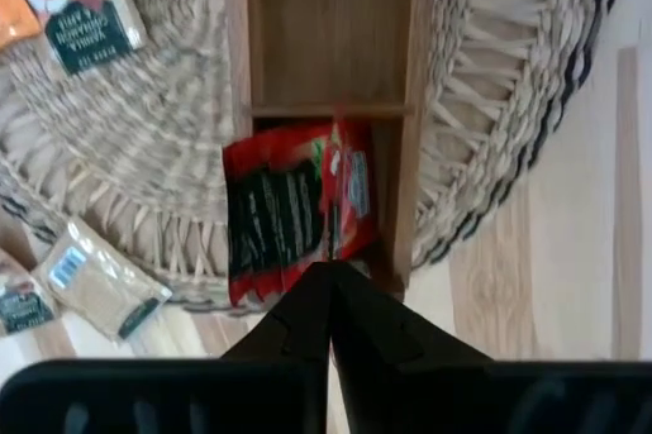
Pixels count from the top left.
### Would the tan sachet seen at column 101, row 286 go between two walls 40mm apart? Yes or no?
no

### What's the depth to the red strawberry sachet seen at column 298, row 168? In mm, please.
about 168mm

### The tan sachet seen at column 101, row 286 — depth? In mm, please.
about 264mm

